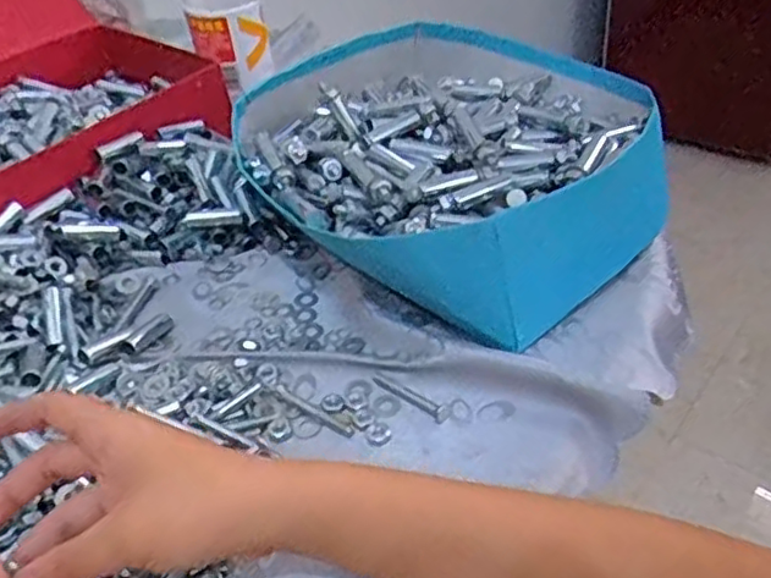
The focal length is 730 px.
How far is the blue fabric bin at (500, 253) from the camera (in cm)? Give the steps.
Opposite edges: (236, 158), (666, 158)
Actual size ≈ 32.2 cm
Apparent size = 666 - 236 = 430 px
Depth = focal length × actual size / apparent size = 730 × 32.2 / 430 = 54.7 cm
